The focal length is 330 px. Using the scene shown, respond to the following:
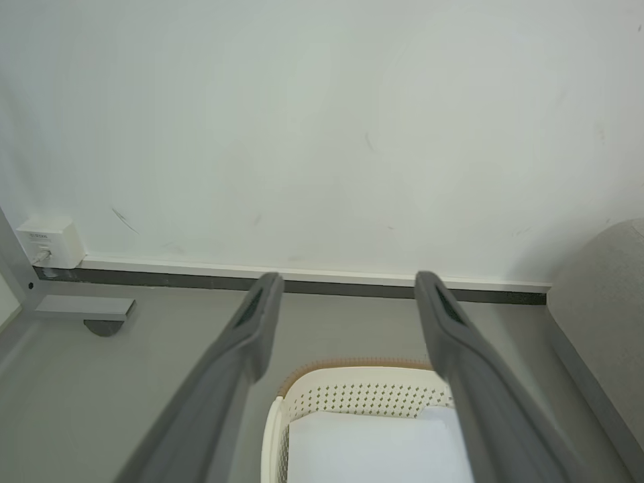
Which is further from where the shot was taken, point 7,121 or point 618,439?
point 7,121

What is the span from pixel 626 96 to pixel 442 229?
15.41 inches

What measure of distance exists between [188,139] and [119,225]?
25.3cm

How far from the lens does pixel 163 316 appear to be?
699mm

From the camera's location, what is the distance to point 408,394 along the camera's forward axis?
19.24 inches

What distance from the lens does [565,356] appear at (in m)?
0.598

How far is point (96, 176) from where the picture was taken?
0.630 metres

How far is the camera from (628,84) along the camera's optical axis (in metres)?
0.523

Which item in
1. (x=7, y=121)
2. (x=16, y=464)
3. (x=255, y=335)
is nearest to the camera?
(x=255, y=335)

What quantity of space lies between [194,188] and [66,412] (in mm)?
433

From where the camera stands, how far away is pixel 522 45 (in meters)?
0.500

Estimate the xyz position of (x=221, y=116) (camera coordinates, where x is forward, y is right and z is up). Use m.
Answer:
(0.569, -0.169, 0.211)

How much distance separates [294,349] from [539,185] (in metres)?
0.593

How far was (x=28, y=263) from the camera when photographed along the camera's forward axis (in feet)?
1.904

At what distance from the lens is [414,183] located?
2.074 feet

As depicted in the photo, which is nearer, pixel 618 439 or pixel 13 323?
pixel 618 439

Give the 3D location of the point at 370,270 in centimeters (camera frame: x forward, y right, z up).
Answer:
(75.5, 11.5, -6.8)

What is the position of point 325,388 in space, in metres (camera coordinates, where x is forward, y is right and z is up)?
(0.474, 0.005, -0.218)

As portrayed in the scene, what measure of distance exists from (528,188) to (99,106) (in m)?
0.799

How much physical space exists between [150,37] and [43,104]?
8.96 inches

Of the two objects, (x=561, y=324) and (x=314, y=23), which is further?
(x=561, y=324)

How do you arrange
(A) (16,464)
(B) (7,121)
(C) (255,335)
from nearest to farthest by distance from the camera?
(C) (255,335) < (A) (16,464) < (B) (7,121)

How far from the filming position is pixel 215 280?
2.507 feet
